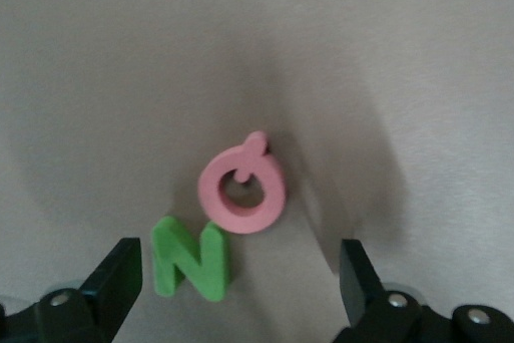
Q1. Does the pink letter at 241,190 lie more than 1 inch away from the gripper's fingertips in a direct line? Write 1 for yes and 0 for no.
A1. 1

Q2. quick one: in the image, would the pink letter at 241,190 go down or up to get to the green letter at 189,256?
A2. down

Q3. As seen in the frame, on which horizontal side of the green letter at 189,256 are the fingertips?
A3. right

